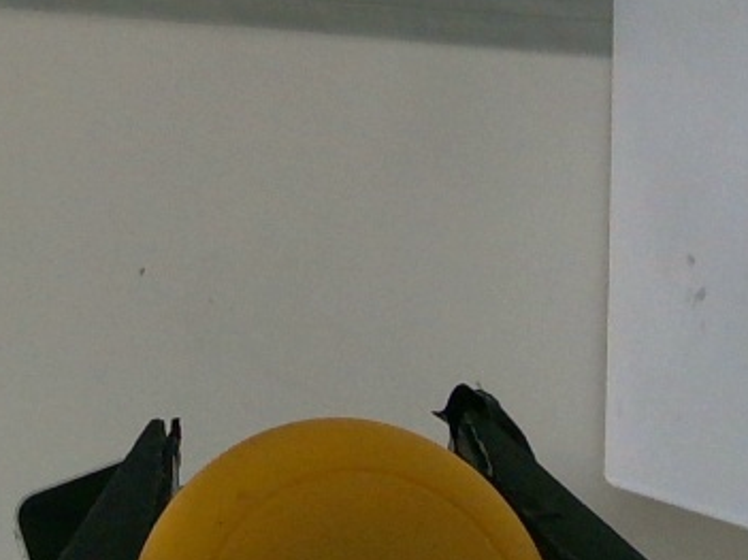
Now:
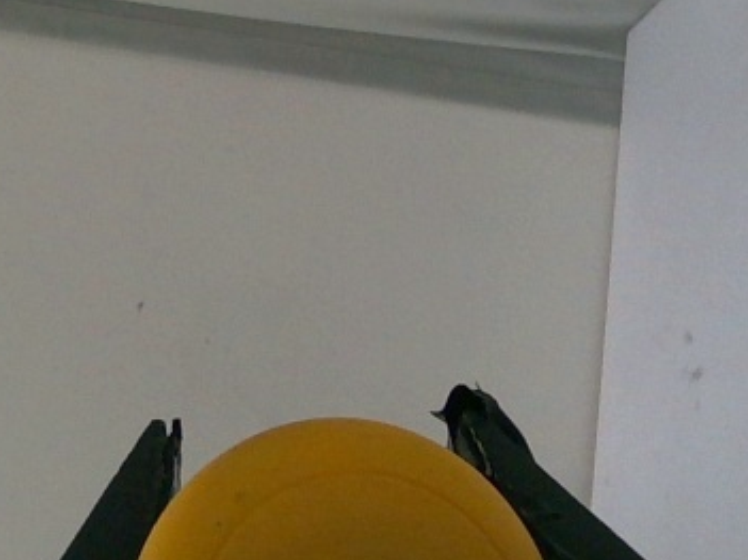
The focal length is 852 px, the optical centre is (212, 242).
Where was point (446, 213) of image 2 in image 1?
[442, 157]
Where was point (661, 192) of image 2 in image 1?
[657, 117]
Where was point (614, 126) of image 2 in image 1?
[605, 55]
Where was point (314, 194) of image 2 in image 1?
[308, 147]
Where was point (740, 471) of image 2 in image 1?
out of view
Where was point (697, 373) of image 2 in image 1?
[702, 294]
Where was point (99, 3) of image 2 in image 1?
out of view
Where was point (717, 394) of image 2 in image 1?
[722, 313]
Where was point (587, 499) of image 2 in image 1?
[601, 432]
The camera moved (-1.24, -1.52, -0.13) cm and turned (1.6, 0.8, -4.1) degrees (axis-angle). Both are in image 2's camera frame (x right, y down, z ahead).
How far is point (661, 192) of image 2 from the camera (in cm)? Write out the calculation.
Match in image 1: (657, 117)
Lens distortion: small
With the camera's turn undone = (657, 117) rotated by (-1.6, -0.8, 4.1) degrees = (647, 173)
Shift in y = 173 - 192 = -19 px
Pixels from centre = 173 - 242 = -69 px
Depth = (focal length × move down - pixels from centre × move ahead) / shift = (852 × (-1.52) - (-69) × (-0.13)) / (-19) = (-1295.04 - 8.97) / (-19) = -1304.01 / (-19) = 68.6 cm
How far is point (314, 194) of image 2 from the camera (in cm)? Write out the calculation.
Match in image 1: (308, 147)
Lens distortion: small
With the camera's turn undone = (308, 147) rotated by (-1.6, -0.8, 4.1) degrees = (301, 178)
Shift in y = 178 - 194 = -16 px
Pixels from centre = 178 - 242 = -64 px
Depth = (focal length × move down - pixels from centre × move ahead) / shift = (852 × (-1.52) - (-64) × (-0.13)) / (-16) = (-1295.04 - 8.32) / (-16) = -1303.36 / (-16) = 81.5 cm
